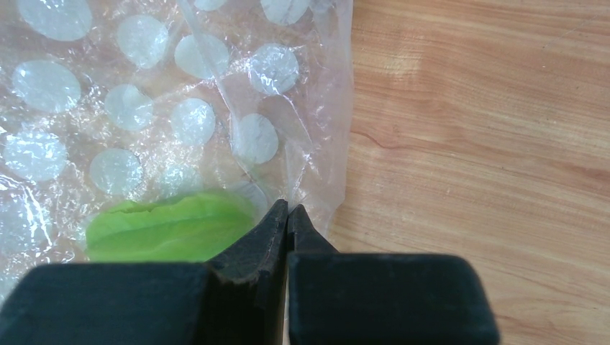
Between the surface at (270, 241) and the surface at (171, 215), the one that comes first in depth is the surface at (270, 241).
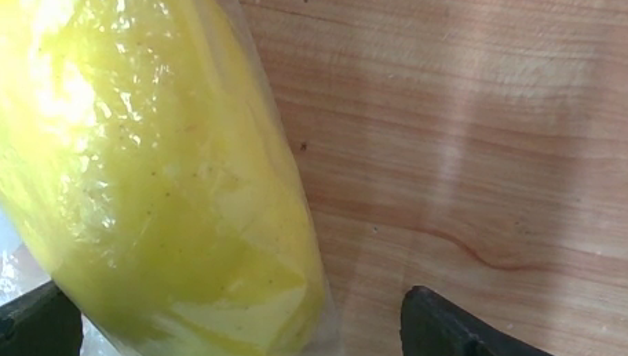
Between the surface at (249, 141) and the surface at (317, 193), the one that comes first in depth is the surface at (249, 141).
